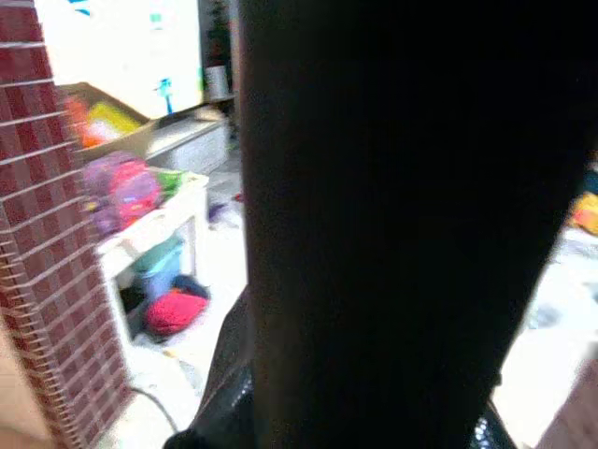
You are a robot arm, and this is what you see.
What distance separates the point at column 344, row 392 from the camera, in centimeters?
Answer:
About 6.0 centimetres.
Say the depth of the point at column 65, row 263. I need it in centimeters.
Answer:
About 62.8 centimetres.
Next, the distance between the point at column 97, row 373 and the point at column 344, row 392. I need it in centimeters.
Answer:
About 85.0 centimetres.
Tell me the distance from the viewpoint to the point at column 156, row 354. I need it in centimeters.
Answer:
About 103.9 centimetres.
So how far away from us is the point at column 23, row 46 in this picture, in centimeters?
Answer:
About 50.6 centimetres.
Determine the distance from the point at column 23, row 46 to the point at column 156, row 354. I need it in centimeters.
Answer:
About 80.2 centimetres.
